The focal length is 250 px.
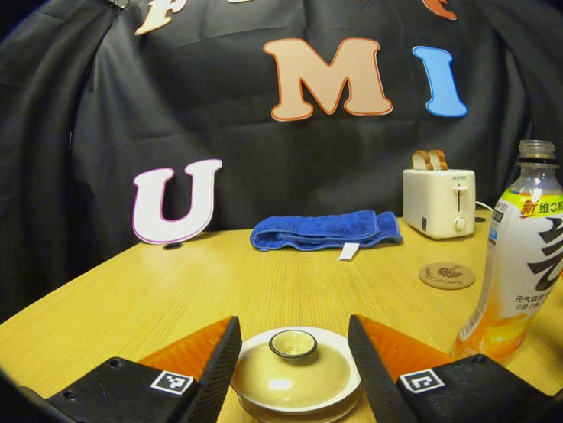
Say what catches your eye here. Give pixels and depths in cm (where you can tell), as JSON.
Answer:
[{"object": "water bottle", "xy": [519, 254]}, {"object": "cream ceramic teacup", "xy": [295, 380]}, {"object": "round brown coaster", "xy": [446, 274], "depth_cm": 27.5}]

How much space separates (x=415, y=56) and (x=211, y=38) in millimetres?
658

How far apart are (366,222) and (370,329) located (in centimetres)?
44.9

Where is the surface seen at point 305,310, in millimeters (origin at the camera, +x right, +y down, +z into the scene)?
(27, 132, 266)

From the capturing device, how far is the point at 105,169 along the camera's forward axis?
0.649m

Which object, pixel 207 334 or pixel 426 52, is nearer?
pixel 207 334

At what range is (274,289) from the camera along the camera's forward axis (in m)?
0.331

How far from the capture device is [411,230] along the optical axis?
52.2cm

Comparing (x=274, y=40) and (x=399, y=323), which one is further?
(x=274, y=40)

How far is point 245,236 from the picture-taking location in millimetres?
639

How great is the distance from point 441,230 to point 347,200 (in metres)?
0.301

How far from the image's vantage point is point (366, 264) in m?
0.377

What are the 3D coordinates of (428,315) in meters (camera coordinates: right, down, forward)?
(0.156, 0.127, 0.204)

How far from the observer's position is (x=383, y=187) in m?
0.648

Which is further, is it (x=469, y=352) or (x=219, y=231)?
(x=219, y=231)

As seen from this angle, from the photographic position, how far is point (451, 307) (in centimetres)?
20.6

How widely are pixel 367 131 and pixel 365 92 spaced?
5.38 inches

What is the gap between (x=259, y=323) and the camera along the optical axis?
244 mm
